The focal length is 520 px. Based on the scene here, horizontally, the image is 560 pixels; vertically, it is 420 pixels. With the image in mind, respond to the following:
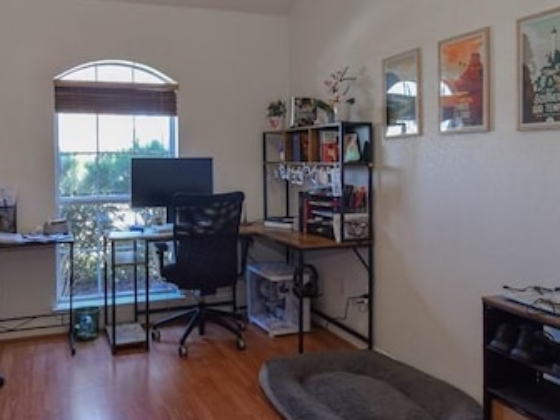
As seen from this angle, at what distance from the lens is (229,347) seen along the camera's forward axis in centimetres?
370

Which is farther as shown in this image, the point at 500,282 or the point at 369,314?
the point at 369,314

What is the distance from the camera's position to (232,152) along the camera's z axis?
172 inches

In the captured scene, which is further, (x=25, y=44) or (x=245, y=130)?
(x=245, y=130)

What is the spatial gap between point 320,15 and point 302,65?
18.2 inches

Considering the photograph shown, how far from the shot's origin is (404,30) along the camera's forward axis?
10.3ft

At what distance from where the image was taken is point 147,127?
13.5 ft

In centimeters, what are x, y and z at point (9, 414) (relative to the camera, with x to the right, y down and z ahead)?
(-142, 106, 268)

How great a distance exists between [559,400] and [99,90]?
11.1 ft

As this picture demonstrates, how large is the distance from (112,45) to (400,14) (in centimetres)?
216

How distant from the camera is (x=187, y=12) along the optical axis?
13.5 ft

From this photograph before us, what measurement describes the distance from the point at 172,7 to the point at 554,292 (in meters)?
3.31

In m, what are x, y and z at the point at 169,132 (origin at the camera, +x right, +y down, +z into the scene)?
(-0.93, -0.65, 4.21)

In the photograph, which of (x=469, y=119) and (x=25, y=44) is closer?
(x=469, y=119)

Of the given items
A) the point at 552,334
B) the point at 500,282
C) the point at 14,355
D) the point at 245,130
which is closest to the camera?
the point at 552,334

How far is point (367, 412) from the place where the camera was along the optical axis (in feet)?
8.96

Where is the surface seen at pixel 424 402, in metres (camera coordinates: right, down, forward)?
(0.72, 0.97, 2.85)

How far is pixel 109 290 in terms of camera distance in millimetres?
4135

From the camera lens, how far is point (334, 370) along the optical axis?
321cm

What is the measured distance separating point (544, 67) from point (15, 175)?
3353mm

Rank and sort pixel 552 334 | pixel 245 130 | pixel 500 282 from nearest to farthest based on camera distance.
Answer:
pixel 552 334, pixel 500 282, pixel 245 130

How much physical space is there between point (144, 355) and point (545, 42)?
292cm

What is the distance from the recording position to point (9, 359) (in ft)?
11.1
